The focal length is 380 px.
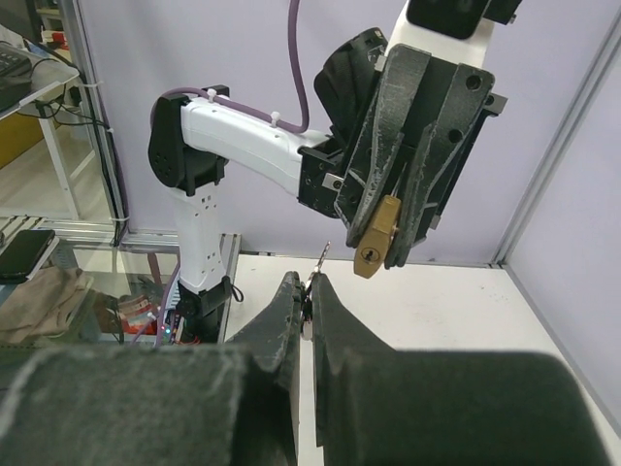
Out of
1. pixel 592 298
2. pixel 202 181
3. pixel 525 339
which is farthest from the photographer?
pixel 525 339

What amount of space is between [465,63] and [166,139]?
0.358 metres

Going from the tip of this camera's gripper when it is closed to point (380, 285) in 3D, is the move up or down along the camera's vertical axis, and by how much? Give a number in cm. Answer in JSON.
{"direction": "down", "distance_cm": 10.1}

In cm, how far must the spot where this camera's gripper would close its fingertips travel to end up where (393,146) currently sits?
8.7

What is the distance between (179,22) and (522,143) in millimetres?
774

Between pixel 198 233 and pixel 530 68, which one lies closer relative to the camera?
pixel 198 233

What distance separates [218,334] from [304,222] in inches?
14.57

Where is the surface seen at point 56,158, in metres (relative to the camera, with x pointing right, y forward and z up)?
(-1.320, 1.933, 0.398)

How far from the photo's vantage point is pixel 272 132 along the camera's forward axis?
392mm

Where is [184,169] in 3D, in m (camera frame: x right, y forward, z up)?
(-0.162, 0.479, 0.084)

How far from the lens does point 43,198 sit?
2326 millimetres

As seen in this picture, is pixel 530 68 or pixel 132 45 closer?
pixel 132 45

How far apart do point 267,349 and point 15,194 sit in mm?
2917

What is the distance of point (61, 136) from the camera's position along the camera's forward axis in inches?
100.18

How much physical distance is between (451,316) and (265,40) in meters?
0.694

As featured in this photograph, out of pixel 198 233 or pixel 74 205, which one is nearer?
pixel 198 233

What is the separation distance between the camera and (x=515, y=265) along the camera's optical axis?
1006 mm

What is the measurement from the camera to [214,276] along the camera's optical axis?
63.5 cm

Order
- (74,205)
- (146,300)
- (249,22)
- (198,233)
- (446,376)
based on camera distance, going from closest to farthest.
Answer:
(446,376) → (198,233) → (249,22) → (146,300) → (74,205)

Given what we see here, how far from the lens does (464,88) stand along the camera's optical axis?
0.201 meters

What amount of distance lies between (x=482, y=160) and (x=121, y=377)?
0.977 metres

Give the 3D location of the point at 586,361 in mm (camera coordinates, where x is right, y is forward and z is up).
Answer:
(559, 760, -256)

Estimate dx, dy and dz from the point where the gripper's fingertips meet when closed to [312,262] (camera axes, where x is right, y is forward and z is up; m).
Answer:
(0.004, 0.791, -0.049)

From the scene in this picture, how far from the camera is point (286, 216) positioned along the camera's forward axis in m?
0.967

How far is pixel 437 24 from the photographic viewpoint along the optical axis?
21.7 cm

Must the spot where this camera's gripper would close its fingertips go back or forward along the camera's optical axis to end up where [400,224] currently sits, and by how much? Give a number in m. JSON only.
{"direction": "forward", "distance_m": 0.018}

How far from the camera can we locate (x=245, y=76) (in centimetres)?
75.2
